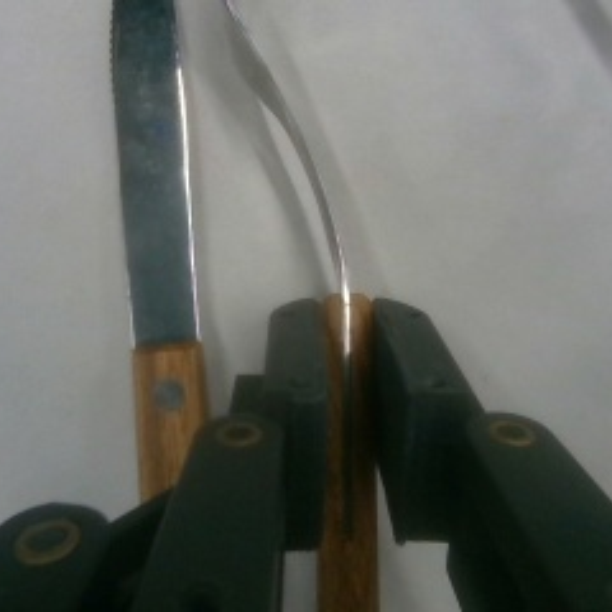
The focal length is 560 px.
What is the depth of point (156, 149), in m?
0.119
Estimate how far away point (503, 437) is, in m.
0.066
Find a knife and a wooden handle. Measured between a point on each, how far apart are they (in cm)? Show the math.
Knife: at (146, 70), depth ≈ 12.2 cm
Wooden handle: at (169, 363), depth ≈ 10.4 cm
Difference across the image ≈ 6.3 cm
Depth difference = 12.2 − 10.4 = 1.8 cm
Straight-line distance = √(difference across the image² + depth difference²) = √(6.3² + 1.8²) = 6.6 cm
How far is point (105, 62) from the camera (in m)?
0.124
